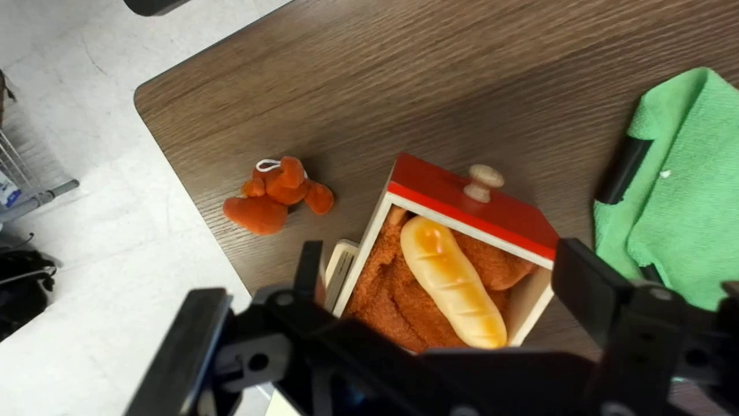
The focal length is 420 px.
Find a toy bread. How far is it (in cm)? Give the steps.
Location: (454, 281)
Endpoints: (432, 299), (476, 271)
Span in pixels = √((476 - 432)² + (299 - 271)²) = 52 px
Physical span ≈ 3.1 cm
Depth = focal length · physical span / span in pixels = 420 · 3.1 / 52 = 25.0 cm
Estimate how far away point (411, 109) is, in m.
0.31
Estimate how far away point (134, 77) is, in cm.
109.3
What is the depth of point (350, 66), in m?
0.30
